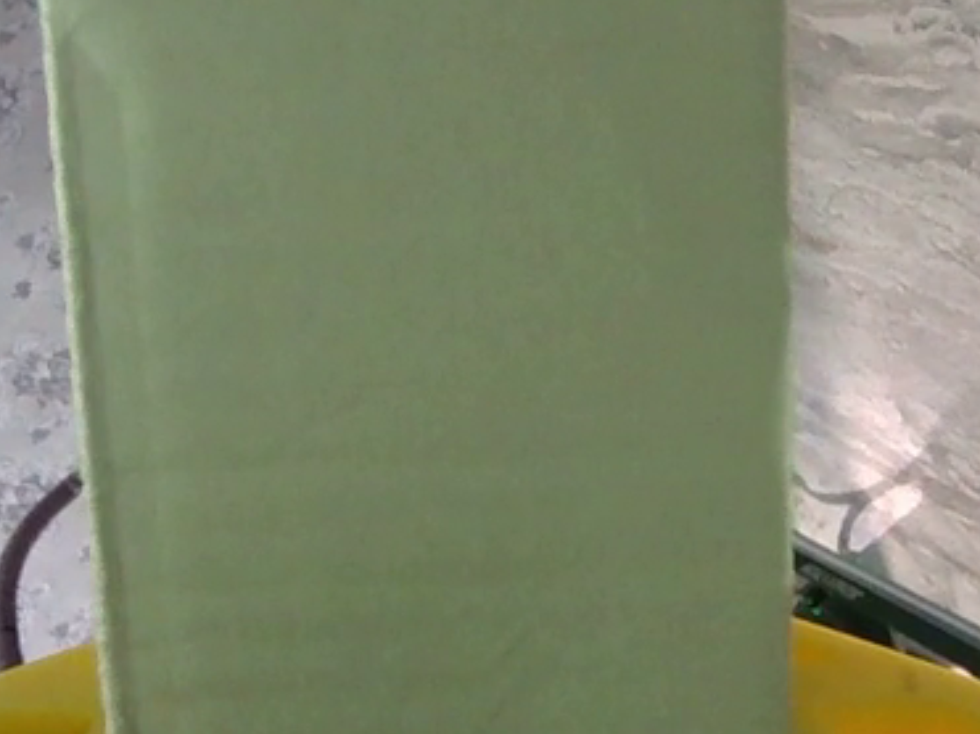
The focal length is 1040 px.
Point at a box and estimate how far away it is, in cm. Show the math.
Position in the image: (423, 344)
Endpoints: (80, 408), (785, 400)
Apparent size = sqrt((785 - 80)^2 + (408 - 400)^2) = 705 px
Physical size ≈ 4.2 cm
Distance from the camera = focal length * physical size / apparent size = 1040 * 4.2 / 705 = 6.2 cm
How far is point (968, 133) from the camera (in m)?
0.221
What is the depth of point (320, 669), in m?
0.062
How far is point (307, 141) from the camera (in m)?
0.059
